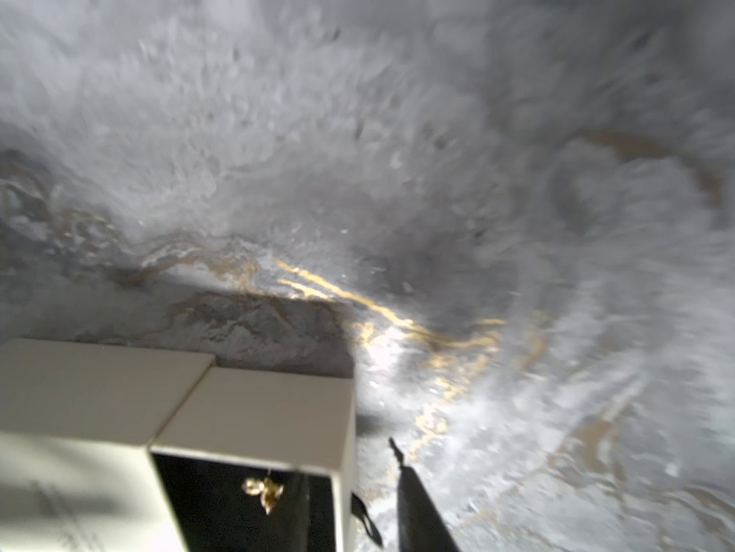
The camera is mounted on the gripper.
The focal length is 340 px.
The camera sees the drawer @ <265, 408> at a depth of 4 in.
The planar move that aligns the end effector with the drawer @ <265, 408> is 1 in to the left and 1 in up.
